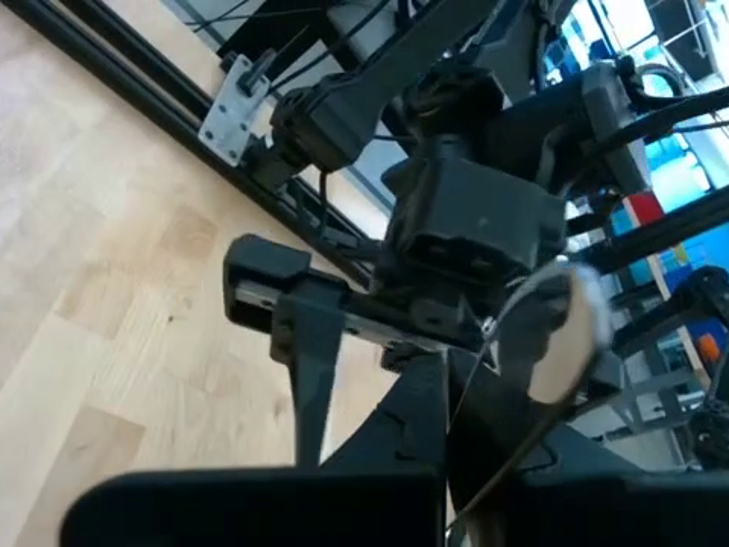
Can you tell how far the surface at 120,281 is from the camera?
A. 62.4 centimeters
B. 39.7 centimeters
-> B.
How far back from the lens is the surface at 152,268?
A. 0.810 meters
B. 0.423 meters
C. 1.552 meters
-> B.
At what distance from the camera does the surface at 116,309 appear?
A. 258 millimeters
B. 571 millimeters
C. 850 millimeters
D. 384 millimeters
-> D.
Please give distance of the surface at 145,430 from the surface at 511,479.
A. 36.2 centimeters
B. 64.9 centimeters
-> A.
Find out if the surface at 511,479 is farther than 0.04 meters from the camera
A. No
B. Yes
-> B.
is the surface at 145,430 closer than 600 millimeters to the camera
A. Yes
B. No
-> A.
